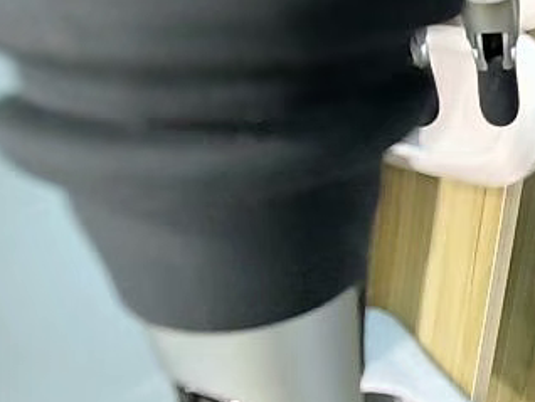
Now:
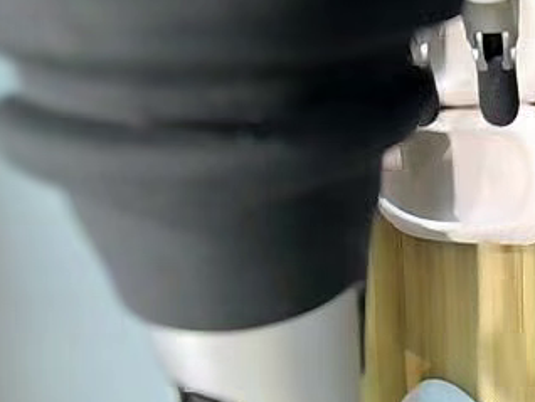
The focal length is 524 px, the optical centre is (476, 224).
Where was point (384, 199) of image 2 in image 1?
hidden
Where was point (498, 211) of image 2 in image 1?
[470, 149]
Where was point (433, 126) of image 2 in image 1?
hidden
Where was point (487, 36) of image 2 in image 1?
on the gripper
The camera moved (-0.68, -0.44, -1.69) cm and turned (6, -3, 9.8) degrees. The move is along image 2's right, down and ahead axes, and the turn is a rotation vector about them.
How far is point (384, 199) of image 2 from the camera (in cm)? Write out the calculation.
In image 1: hidden, so can't triangulate
Estimated depth ~ 40.6 cm
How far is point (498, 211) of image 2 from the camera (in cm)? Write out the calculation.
In image 1: (470, 149)
Lens distortion: small
With the camera's turn undone = (470, 149) rotated by (-6, 3, -9.8) degrees = (489, 204)
Shift in x = 489 - 498 = -9 px, too small to triangulate
Estimated depth ~ 37.3 cm
